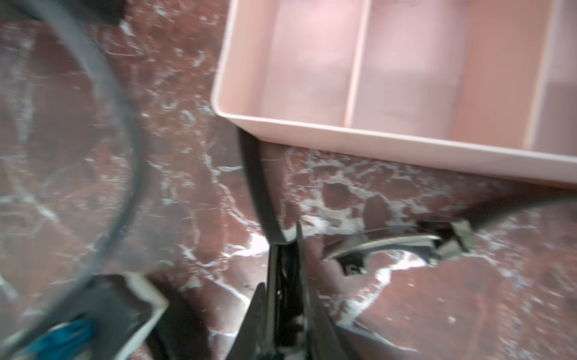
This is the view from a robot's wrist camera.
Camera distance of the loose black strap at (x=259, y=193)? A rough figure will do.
around 17 cm
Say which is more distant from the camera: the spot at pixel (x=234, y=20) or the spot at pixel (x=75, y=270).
the spot at pixel (x=75, y=270)
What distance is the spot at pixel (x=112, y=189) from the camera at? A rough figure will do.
around 21 cm
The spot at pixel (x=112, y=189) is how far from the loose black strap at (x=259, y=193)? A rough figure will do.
around 16 cm
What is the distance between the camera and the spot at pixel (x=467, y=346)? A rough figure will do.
around 14 cm
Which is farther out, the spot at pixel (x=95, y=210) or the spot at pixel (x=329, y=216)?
the spot at pixel (x=95, y=210)
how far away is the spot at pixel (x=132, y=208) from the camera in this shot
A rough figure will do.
around 20 cm
